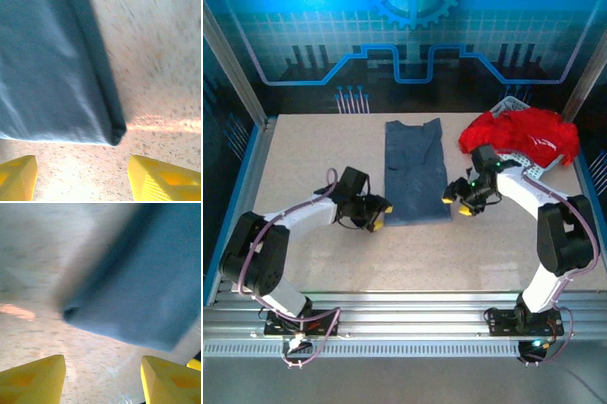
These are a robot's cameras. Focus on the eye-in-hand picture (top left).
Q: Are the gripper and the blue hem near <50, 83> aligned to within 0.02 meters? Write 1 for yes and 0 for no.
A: 0
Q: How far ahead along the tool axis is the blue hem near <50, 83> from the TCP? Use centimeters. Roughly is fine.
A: 7 centimeters
